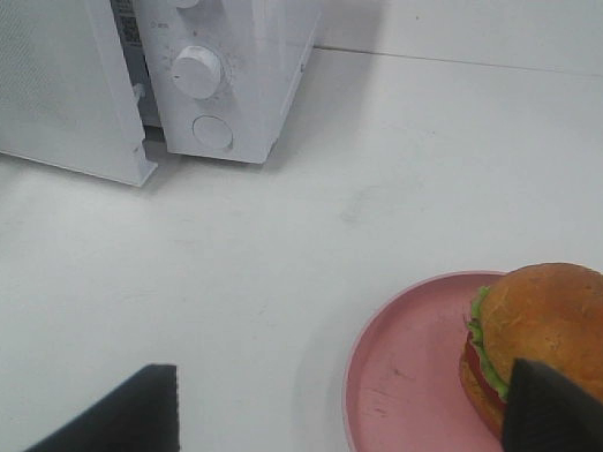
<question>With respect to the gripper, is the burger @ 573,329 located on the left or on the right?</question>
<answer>right</answer>
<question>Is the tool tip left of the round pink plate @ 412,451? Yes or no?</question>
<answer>Yes.</answer>
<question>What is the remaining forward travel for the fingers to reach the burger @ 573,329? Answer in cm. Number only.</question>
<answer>17.7</answer>
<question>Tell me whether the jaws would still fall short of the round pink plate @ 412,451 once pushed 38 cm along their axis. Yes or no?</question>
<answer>No.</answer>
